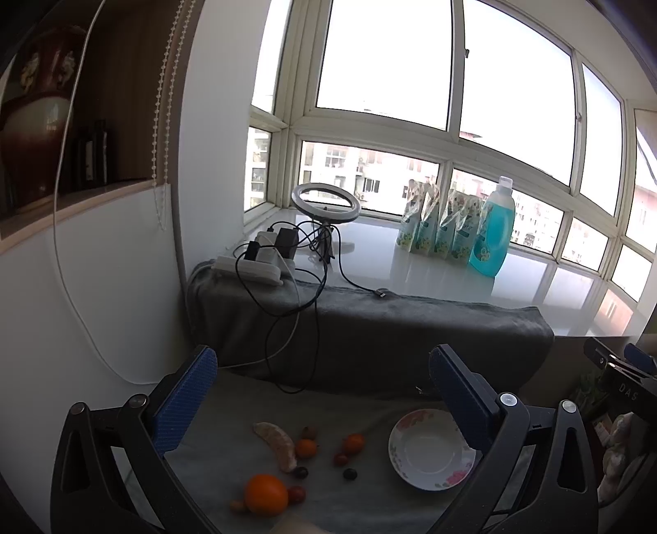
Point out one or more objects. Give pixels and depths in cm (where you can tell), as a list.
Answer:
- peeled citrus segment (276, 445): 35.4 cm
- worktop (230, 415): 39.8 cm
- flowered plate (427, 449): 36.1 cm
- big orange (266, 494)

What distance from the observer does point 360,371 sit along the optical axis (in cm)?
47.8

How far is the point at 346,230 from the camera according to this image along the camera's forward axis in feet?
2.85

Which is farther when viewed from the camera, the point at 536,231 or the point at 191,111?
the point at 536,231

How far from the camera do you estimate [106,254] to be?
0.24 meters

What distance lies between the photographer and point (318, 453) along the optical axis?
0.36m

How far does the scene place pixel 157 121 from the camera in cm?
26.4

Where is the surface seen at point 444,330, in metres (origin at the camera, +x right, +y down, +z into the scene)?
(0.224, 0.107, 0.423)

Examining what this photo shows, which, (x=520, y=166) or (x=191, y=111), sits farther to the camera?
(x=520, y=166)

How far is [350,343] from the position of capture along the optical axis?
44.8 cm

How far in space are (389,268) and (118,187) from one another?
2.016 feet

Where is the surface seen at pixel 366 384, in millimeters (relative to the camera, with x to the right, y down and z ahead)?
(90, 237, 496)

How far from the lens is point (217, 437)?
34.8 cm

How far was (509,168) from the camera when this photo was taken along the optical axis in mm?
913

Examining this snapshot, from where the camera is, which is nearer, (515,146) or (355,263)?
(355,263)

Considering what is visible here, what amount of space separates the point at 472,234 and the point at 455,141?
525mm

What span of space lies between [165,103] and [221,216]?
32.3cm

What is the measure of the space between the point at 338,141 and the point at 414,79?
0.48m
